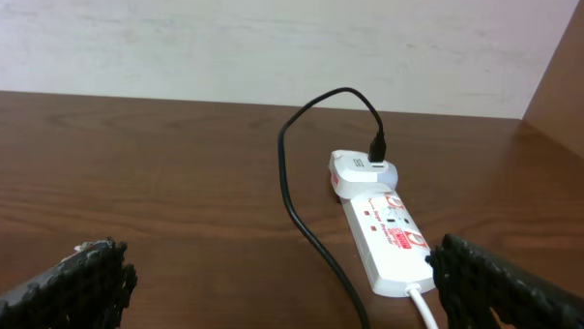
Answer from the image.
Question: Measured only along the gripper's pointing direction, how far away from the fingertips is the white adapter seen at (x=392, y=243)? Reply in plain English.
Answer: The axial distance from the jaws to the white adapter seen at (x=392, y=243) is 16.3 centimeters.

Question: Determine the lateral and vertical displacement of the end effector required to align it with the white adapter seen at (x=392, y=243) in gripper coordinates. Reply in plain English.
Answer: The alignment correction needed for the white adapter seen at (x=392, y=243) in the gripper's frame is 11.3 centimeters to the right and 12.9 centimeters down.

